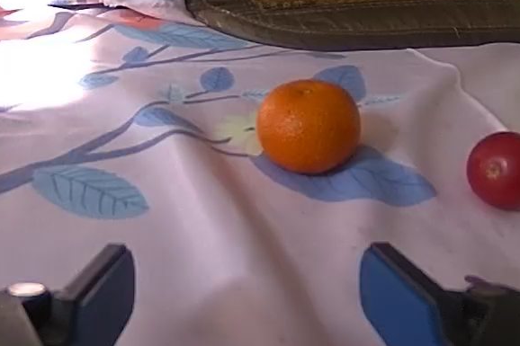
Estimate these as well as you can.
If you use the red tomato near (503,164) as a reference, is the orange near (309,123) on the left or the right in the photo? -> left
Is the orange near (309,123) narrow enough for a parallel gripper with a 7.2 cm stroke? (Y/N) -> Y
